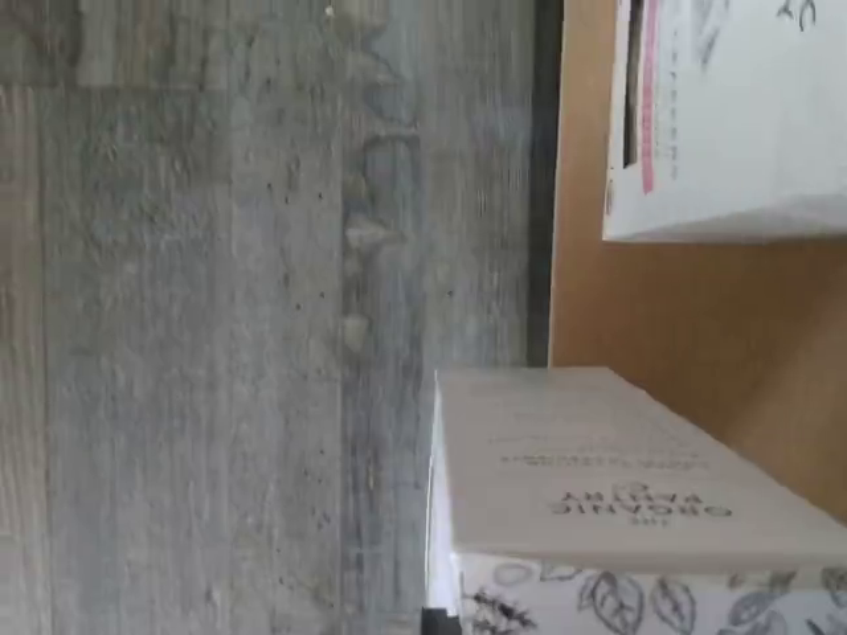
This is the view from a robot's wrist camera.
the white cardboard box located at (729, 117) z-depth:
21 centimeters
